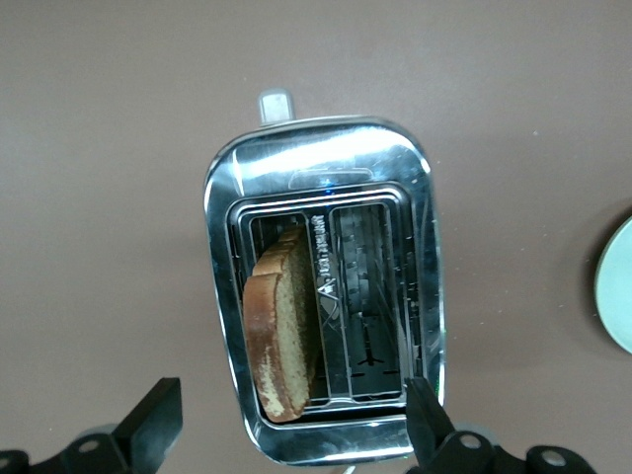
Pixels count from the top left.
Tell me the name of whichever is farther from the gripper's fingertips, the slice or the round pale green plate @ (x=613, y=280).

round pale green plate

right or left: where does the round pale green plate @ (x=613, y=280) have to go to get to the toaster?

left

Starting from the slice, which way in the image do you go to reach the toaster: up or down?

up

